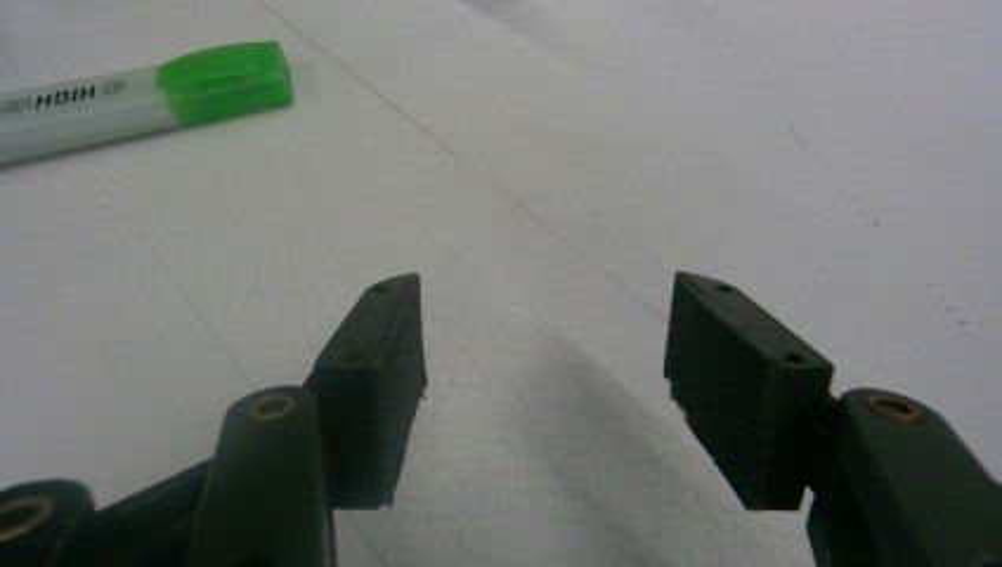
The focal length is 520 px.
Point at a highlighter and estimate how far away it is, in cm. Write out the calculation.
Pixel: (140, 98)
Opposite edges: (135, 69), (149, 133)
Size in pixels = √((149 − 135)² + (133 − 69)²) = 66 px
Real size ≈ 2.3 cm
Depth = focal length × real size / size in pixels = 520 × 2.3 / 66 = 18.1 cm
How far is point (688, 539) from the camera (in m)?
0.120
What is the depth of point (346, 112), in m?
0.186
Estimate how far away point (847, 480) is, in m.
0.062
